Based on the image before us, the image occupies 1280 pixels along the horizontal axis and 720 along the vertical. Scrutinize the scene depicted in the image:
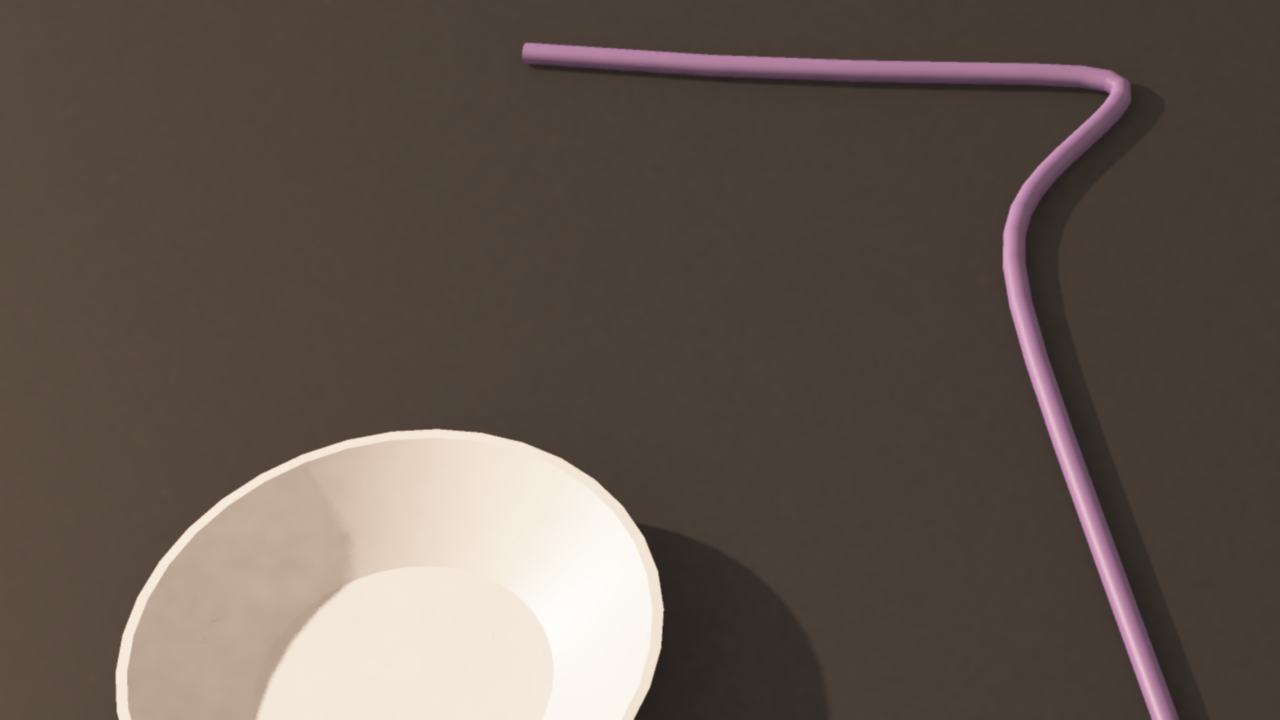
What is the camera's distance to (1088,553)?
3.406ft

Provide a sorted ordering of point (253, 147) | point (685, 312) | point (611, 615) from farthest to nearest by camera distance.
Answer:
point (253, 147) > point (685, 312) > point (611, 615)

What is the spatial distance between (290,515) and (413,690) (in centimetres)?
6.6

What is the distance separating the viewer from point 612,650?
40.19 inches

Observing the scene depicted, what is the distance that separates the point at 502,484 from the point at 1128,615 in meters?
0.18

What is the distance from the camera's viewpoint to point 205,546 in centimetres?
105.9

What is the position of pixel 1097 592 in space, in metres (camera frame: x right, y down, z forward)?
(0.123, 0.063, 1.029)

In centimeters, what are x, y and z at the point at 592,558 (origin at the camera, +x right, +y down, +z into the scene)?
(-1.3, 5.4, 104.2)

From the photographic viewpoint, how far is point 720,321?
1.12m

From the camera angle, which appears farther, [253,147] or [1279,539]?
[253,147]

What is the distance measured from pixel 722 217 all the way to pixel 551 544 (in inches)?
5.51

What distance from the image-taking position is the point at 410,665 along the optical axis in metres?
1.04

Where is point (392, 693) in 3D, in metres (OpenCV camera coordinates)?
(-0.067, 0.090, 1.037)

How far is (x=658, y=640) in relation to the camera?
1.01 meters

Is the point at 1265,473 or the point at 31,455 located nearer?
the point at 1265,473

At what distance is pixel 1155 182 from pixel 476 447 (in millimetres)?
221

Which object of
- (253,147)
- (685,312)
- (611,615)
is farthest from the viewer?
(253,147)

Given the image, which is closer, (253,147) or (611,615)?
(611,615)

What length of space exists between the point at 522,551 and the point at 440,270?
12.4 centimetres

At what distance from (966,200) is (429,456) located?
0.604ft

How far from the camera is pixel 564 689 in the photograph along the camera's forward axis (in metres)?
1.03

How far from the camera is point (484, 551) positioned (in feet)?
3.48

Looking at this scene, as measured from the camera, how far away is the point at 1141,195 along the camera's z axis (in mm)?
1124
